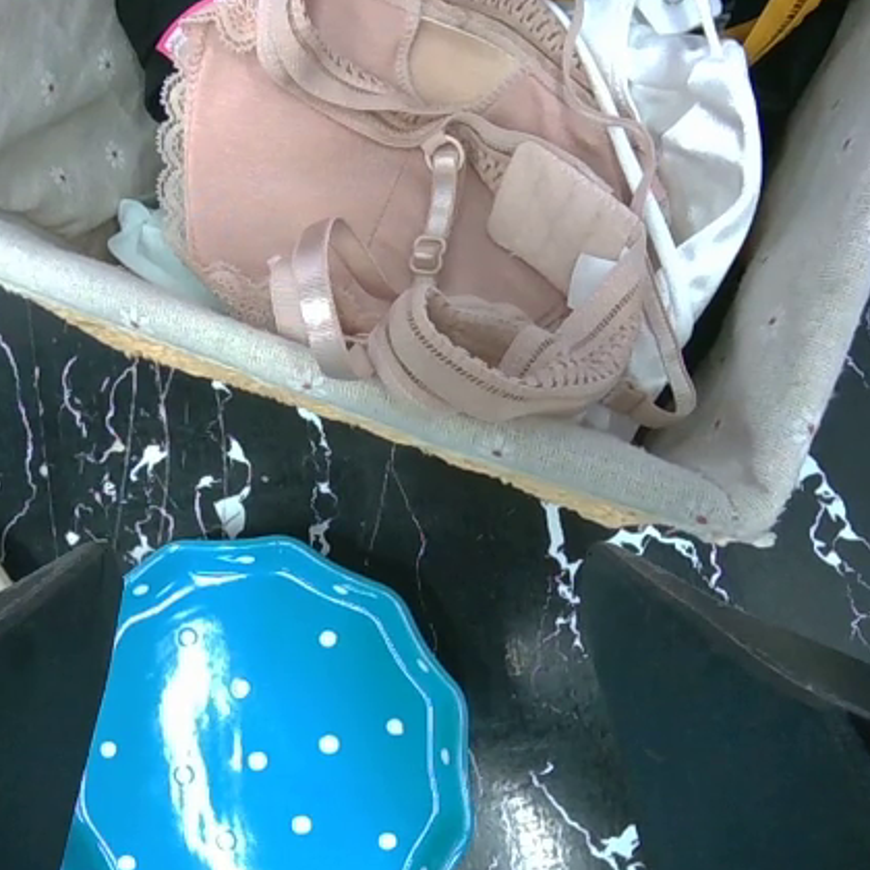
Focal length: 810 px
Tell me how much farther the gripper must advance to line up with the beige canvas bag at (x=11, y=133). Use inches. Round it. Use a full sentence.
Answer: The approach-axis offset between the TCP and the beige canvas bag at (x=11, y=133) is 6 inches.
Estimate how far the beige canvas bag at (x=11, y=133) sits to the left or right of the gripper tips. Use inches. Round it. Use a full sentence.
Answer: The off-center distance of the beige canvas bag at (x=11, y=133) from the gripper centerline is 4 inches to the left.
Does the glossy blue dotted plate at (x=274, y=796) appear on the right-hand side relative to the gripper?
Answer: No
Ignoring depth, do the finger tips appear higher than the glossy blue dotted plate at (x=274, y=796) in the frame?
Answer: Yes.
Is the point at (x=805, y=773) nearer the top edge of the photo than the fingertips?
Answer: No.
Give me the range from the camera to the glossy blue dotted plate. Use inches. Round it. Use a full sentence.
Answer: In camera coordinates, the glossy blue dotted plate has a depth of 14 inches.
